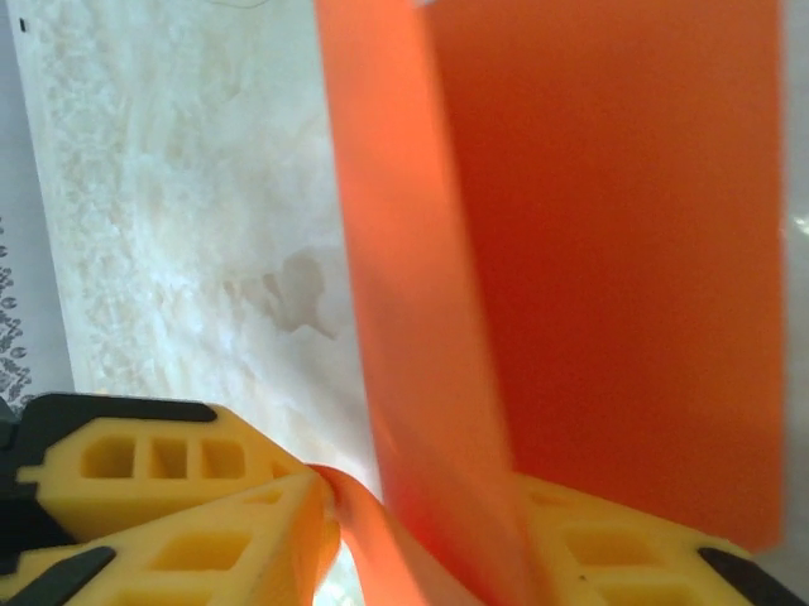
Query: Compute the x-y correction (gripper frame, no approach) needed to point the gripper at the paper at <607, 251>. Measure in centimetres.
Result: Go 3.5 cm to the right and 4.4 cm up.
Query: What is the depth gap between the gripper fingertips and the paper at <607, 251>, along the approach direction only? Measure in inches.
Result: 0.5 in more.
